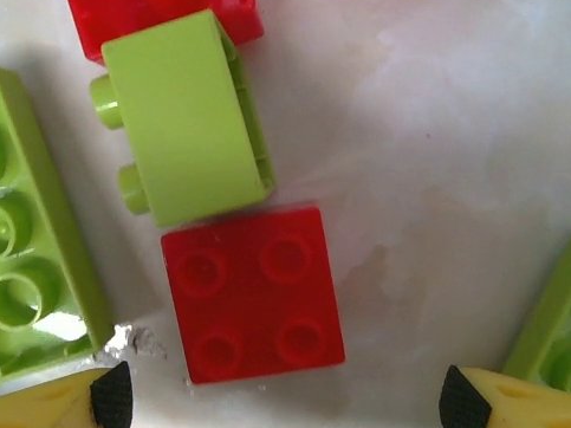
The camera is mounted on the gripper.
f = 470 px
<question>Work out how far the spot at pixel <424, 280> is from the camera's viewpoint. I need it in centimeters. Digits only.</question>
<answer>10.8</answer>
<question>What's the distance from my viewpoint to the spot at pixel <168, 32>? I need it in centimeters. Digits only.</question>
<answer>7.4</answer>
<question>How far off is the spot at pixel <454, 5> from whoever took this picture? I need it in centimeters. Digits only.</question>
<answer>10.1</answer>
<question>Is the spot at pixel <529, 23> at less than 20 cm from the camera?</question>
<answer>Yes.</answer>
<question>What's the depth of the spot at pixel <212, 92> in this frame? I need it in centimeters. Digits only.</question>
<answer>7.4</answer>
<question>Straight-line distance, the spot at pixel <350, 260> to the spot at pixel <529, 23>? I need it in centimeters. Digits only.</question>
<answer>6.5</answer>
